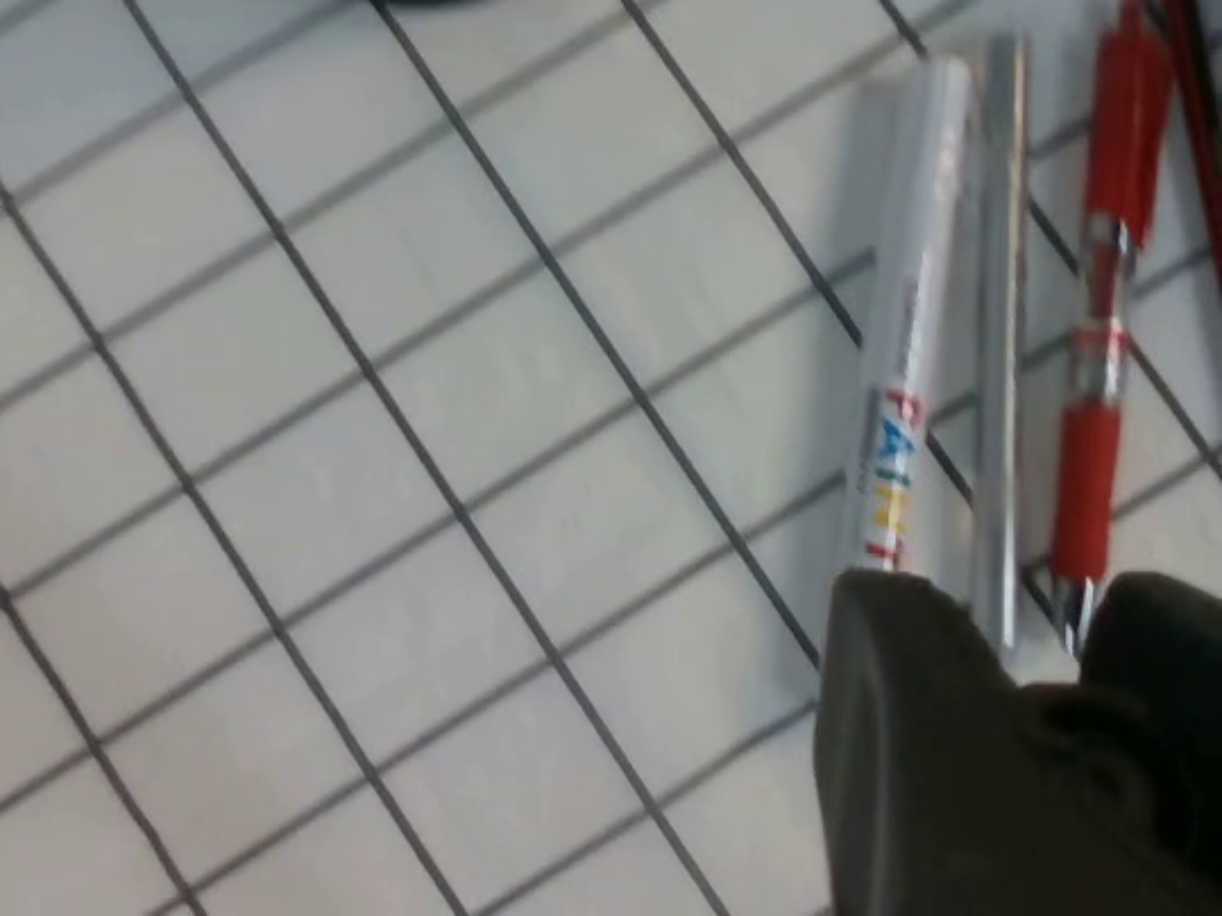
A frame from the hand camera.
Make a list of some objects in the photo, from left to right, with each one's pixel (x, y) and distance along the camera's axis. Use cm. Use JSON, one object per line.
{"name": "white paint marker", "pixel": [919, 218], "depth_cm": 29.8}
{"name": "silver metal rod", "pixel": [1003, 73], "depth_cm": 30.6}

